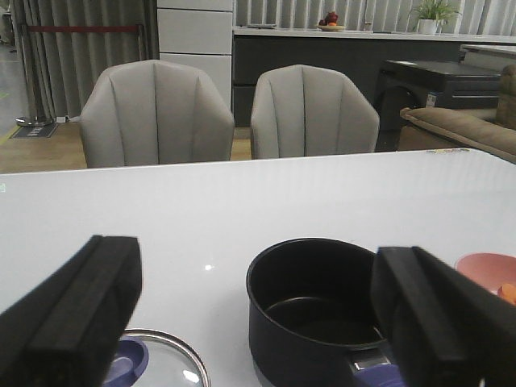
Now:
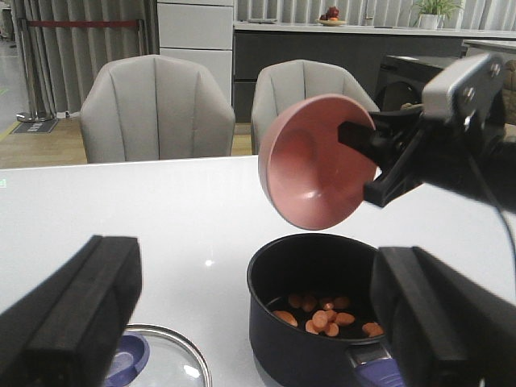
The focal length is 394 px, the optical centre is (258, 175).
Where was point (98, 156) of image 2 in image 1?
[98, 161]
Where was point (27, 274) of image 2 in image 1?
[27, 279]
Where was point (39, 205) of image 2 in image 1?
[39, 210]
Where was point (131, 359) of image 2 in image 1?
[131, 363]
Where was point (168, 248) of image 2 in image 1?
[168, 253]
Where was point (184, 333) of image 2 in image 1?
[183, 338]
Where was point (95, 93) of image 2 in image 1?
[95, 98]
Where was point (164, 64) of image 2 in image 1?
[164, 69]
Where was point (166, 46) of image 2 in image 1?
[166, 51]
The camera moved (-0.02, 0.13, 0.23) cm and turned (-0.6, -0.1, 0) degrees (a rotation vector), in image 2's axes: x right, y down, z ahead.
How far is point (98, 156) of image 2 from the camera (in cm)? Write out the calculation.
Match in image 1: (98, 161)
Lens distortion: small
Corrected for the turn = (98, 161) rotated by (0.6, 0.1, 0) degrees = (99, 157)
Parallax in x = 99 - 98 = 1 px, too small to triangulate
Depth ~ 116.2 cm
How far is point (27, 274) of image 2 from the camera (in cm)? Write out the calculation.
Match in image 1: (27, 279)
Lens distortion: small
Corrected for the turn = (27, 279) rotated by (0.6, 0.1, 0) degrees = (29, 274)
Parallax in x = 29 - 27 = 2 px, too small to triangulate
Depth ~ 52.1 cm
